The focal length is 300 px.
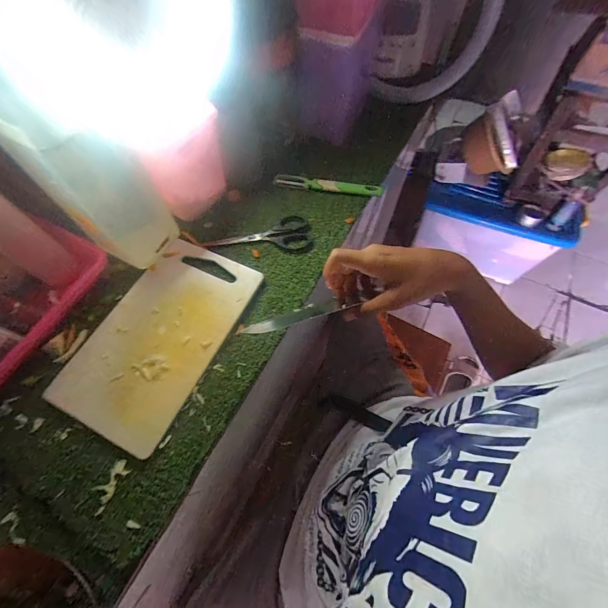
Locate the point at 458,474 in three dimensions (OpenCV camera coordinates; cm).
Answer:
(11.0, 12.0, 21.4)

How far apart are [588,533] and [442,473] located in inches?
4.09

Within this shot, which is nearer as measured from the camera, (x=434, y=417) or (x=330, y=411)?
(x=434, y=417)

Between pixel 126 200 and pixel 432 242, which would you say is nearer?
pixel 126 200

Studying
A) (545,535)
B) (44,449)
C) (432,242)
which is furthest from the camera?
(432,242)

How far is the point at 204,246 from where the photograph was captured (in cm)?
43.1

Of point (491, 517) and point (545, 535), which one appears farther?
point (491, 517)

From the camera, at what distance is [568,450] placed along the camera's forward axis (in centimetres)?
17.0

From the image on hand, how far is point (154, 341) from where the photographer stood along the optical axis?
0.362 metres

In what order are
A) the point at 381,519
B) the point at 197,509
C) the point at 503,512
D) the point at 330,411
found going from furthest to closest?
1. the point at 197,509
2. the point at 330,411
3. the point at 381,519
4. the point at 503,512

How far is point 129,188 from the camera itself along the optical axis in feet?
1.334

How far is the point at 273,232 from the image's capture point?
0.445 metres

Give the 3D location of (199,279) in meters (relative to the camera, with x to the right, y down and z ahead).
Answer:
(-0.140, -0.033, 0.404)

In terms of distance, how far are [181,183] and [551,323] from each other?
180.8 cm

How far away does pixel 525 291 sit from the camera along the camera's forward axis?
5.329ft

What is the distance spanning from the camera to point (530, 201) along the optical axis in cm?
126.1

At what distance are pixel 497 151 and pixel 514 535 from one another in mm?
1527

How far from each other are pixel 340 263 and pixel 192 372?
0.208m

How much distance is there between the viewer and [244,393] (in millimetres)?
344

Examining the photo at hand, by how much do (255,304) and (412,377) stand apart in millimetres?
339

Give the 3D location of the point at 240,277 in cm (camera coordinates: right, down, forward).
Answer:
(-8.4, -3.5, 40.4)

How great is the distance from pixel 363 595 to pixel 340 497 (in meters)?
0.180

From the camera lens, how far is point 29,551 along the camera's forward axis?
279 millimetres
